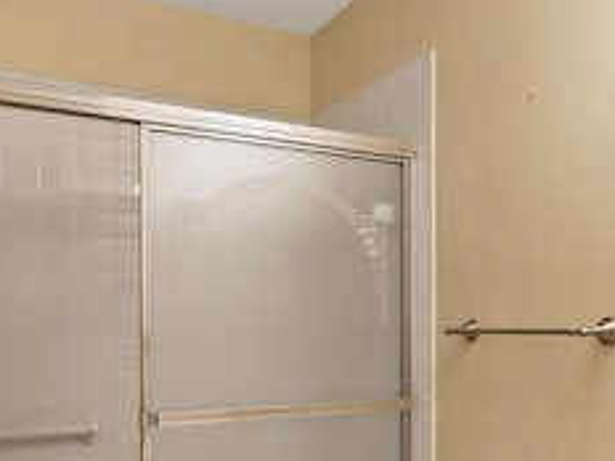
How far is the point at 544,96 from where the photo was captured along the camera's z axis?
1.56m

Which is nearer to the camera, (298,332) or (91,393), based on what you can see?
(298,332)

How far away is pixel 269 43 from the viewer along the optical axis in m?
2.73

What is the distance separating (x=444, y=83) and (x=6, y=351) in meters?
1.62

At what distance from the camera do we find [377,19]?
231 centimetres

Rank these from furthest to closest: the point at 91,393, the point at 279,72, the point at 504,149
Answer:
1. the point at 279,72
2. the point at 91,393
3. the point at 504,149

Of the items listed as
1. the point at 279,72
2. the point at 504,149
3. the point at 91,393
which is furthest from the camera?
the point at 279,72

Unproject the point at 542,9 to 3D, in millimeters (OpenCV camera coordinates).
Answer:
(556, -502, 1592)

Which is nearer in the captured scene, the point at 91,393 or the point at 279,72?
the point at 91,393

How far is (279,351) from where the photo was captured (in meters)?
1.79

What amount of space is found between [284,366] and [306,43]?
4.90 feet

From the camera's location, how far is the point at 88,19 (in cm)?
246

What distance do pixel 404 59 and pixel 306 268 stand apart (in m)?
0.76

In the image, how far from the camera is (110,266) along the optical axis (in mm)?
2379

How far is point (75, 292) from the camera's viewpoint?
234 centimetres

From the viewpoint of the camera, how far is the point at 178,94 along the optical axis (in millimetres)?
2557

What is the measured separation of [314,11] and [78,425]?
5.51 feet

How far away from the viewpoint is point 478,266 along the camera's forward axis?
1.74 meters

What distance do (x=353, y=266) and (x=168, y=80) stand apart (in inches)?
42.4

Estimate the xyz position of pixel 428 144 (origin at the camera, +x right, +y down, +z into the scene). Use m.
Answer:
(0.37, -0.24, 1.98)

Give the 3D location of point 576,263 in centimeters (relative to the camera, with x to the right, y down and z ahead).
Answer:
(60, 8, 142)

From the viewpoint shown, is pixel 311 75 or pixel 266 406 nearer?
pixel 266 406

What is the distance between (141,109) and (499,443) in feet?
3.98
